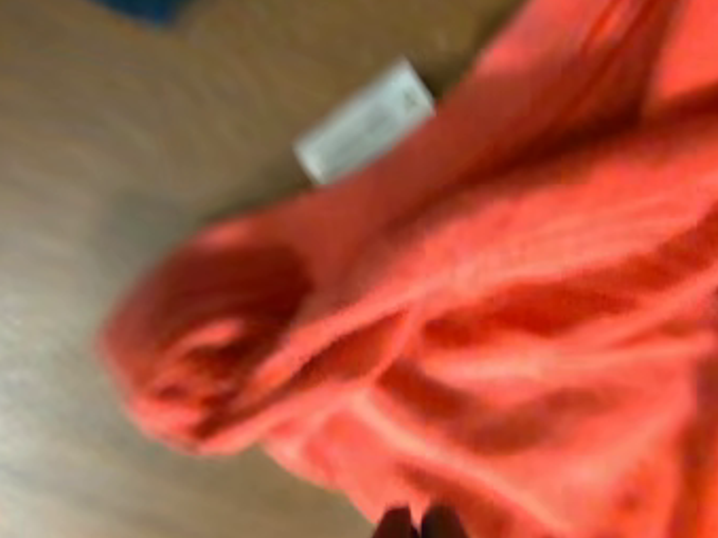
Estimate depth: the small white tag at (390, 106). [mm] 156 mm.
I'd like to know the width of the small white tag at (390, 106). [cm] It measures about 1.4 cm.
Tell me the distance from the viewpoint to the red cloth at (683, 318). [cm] I'd estimate 16.4 cm.
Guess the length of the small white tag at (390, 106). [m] My estimate is 0.034 m.
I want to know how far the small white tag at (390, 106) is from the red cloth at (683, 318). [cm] Somewhere around 8.5 cm.
